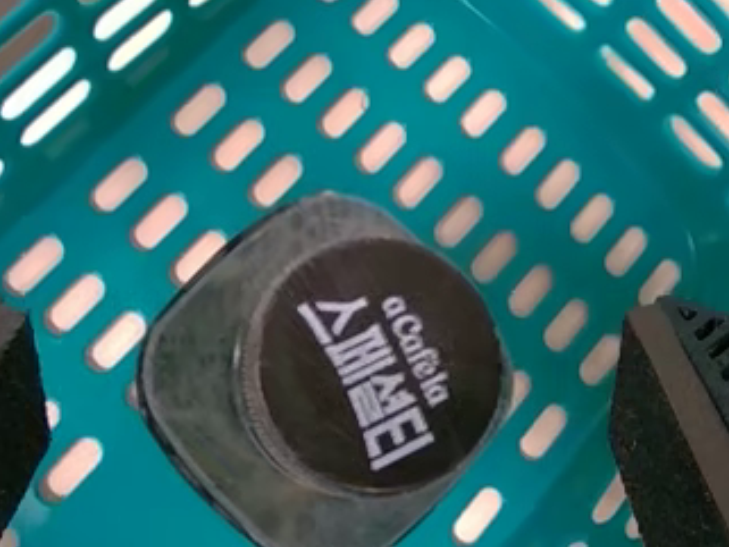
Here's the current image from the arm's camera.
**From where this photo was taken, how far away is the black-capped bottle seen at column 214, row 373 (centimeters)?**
15.4 cm, roughly.

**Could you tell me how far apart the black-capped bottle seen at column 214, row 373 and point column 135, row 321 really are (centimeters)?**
Looks like 14.4 cm.

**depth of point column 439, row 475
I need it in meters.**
0.131 m or so.

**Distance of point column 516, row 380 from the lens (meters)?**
It's 0.311 m away.

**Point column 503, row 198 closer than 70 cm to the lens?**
Yes

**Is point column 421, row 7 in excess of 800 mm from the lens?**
No

